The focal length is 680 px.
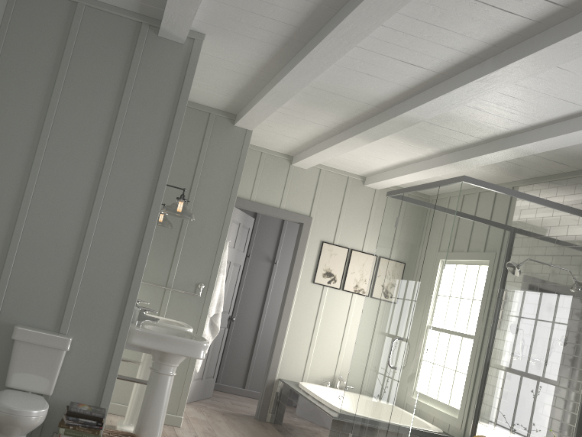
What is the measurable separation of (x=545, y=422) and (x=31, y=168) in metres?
3.70

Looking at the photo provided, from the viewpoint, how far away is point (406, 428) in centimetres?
443

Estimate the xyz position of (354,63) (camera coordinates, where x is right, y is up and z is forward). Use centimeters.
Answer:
(38, 95, 415)

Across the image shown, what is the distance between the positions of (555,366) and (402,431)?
3.76ft

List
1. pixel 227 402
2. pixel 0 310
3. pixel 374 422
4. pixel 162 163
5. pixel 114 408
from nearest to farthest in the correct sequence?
1. pixel 0 310
2. pixel 162 163
3. pixel 374 422
4. pixel 114 408
5. pixel 227 402

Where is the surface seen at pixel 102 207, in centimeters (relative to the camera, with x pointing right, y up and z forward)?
(-113, 7, 401)

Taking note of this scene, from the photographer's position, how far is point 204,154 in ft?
19.5

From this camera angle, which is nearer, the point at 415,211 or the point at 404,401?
the point at 404,401

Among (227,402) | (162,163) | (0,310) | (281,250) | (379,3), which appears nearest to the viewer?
(379,3)

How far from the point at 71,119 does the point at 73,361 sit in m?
1.44

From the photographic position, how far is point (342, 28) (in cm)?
344

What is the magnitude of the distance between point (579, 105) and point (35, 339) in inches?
134

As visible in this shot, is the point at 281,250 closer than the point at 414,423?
No

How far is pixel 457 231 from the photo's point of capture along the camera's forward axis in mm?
4537

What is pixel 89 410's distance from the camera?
376cm

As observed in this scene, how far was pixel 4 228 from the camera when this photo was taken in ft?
12.6

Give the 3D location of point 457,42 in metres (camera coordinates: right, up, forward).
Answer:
(0.86, 0.91, 3.54)

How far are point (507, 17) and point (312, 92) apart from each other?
1936mm

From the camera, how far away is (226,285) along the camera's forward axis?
24.2 feet

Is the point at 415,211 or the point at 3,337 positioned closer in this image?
the point at 3,337

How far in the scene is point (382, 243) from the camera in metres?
5.57

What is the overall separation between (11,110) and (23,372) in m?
1.52

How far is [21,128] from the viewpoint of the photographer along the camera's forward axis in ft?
12.8
